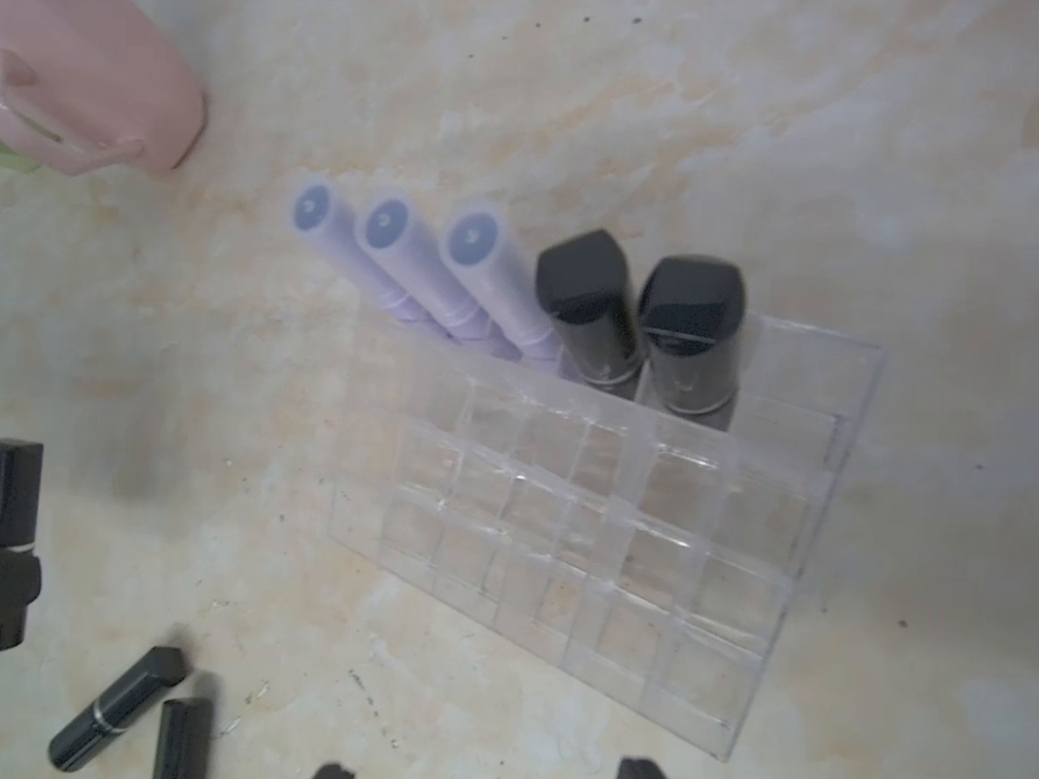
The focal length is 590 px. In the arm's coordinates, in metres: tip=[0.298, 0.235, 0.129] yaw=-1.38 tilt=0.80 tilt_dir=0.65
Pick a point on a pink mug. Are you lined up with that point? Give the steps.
Pink mug: pixel (67, 40)
Where the gripper would land if it went straight down: (628, 682)
Offset right in the image ≈ -0.221 m
Offset up in the image ≈ 0.252 m
Image right, in the arm's axes = (cos(yaw), sin(yaw)) = (cos(-1.38), sin(-1.38)) = (0.190, -0.982)
Image up, in the arm's axes = (-sin(yaw), cos(yaw)) = (0.982, 0.190)
Move = offset right × image right + offset up × image up = -0.221 × (0.190, -0.982) + 0.252 × (0.982, 0.190) = (0.205, 0.265) m
New position = tip + move = (0.298, 0.235) + (0.205, 0.265) = (0.503, 0.500) m
Length of the move = √(0.205² + 0.265²) = 0.335 m
Lined up (within 0.02 m)? 0.335 ≥ 0.02, so no
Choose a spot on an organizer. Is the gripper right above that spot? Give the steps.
Organizer: pixel (605, 569)
Where the gripper would land if it went straight down: (628, 682)
Offset right in the image ≈ -0.006 m
Offset up in the image ≈ 0.034 m
Image right, in the arm's axes = (cos(yaw), sin(yaw)) = (cos(-1.38), sin(-1.38)) = (0.190, -0.982)
Image up, in the arm's axes = (-sin(yaw), cos(yaw)) = (0.982, 0.190)
Move = offset right × image right + offset up × image up = -0.006 × (0.190, -0.982) + 0.034 × (0.982, 0.190) = (0.032, 0.012) m
New position = tip + move = (0.298, 0.235) + (0.032, 0.012) = (0.330, 0.247) m
Length of the move = √(0.032² + 0.012²) = 0.034 m
Lined up (within 0.02 m)? 0.034 ≥ 0.02, so no
